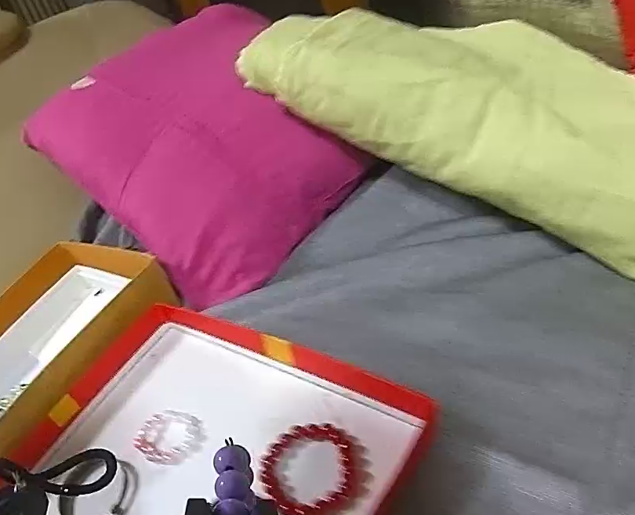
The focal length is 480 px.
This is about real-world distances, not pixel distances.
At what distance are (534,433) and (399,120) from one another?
0.273 meters

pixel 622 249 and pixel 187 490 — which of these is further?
pixel 622 249

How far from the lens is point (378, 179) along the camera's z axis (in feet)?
1.680

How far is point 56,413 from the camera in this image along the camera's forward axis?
0.332 m

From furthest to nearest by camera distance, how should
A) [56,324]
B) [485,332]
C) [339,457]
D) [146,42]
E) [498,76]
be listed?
1. [146,42]
2. [56,324]
3. [498,76]
4. [485,332]
5. [339,457]

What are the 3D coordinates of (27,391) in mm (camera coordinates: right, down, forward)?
(-228, 97, 319)

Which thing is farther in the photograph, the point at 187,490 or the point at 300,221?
the point at 300,221

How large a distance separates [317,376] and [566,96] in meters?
0.375

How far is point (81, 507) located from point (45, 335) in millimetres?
242

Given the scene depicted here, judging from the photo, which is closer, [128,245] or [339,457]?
[339,457]

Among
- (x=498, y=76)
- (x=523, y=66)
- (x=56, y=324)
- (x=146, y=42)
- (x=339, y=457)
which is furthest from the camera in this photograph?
(x=146, y=42)

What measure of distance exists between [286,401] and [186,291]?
6.93 inches

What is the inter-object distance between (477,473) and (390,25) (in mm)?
445

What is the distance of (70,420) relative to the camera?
1.116ft

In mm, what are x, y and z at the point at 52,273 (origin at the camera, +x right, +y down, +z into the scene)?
(-308, 6, 510)

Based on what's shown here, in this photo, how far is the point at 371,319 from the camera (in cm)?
36.9

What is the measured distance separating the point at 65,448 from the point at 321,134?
0.382 meters

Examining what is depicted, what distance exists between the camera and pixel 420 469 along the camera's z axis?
0.256 m

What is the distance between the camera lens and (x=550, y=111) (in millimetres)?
372

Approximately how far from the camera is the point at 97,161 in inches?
18.72

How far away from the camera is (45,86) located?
0.673 m

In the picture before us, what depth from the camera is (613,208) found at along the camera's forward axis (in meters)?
0.336

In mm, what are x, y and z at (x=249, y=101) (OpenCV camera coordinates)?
(-63, -167, 487)
